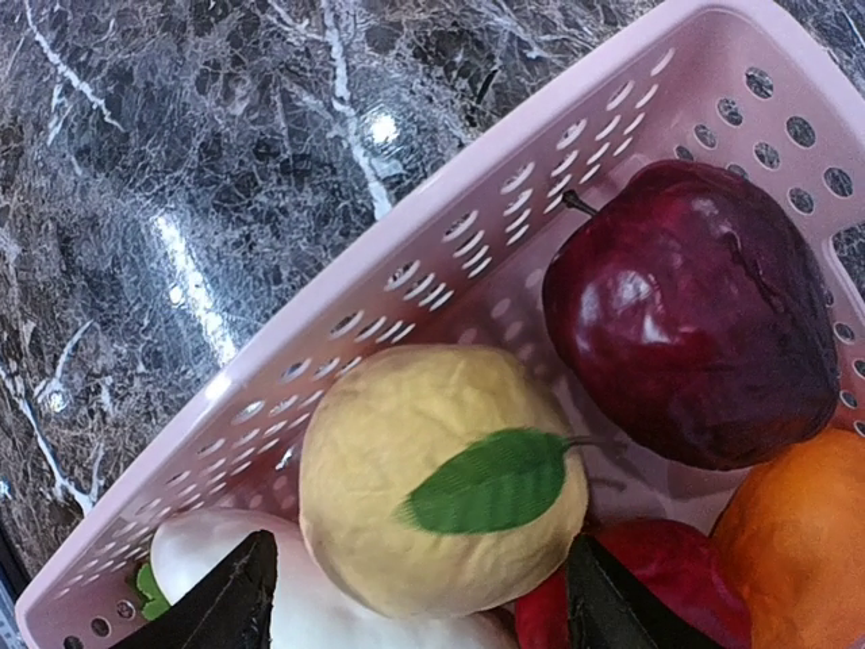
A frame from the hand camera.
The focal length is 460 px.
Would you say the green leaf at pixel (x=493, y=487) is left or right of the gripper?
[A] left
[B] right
B
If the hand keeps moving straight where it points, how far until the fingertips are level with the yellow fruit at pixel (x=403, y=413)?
1.5 centimetres
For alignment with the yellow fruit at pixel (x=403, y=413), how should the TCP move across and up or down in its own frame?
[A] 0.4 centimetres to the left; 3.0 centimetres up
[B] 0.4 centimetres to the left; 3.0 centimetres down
A
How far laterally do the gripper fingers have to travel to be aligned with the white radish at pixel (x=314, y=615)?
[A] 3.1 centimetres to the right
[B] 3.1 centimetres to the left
B
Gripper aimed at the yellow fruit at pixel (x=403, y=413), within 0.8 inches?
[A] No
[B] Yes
A
